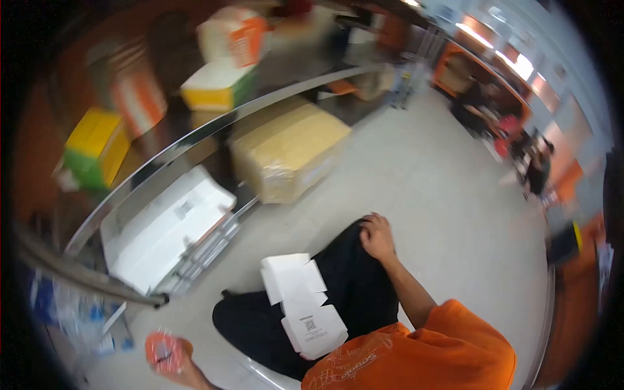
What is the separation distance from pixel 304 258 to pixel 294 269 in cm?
5.2

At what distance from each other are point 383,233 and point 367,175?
504 millimetres

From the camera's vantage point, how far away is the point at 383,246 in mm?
507

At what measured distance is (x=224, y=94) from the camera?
0.297 m

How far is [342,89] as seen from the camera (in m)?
0.973

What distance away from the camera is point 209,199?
0.416 metres

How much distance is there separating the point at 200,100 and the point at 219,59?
0.356 ft

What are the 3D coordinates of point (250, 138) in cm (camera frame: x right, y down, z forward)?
(-18.5, -16.5, 52.7)

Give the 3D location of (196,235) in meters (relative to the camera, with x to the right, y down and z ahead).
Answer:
(-0.257, 0.084, 0.368)

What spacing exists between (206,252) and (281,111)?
510 mm

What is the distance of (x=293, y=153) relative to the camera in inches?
21.58

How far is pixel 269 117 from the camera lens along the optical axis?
1.942 feet

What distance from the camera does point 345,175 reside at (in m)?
0.918

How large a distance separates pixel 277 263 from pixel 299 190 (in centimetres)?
24.6

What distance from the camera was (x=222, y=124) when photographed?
0.349m

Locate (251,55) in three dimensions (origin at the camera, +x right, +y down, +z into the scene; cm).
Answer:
(-13.0, -28.5, 31.3)

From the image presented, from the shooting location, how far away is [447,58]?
169.9cm
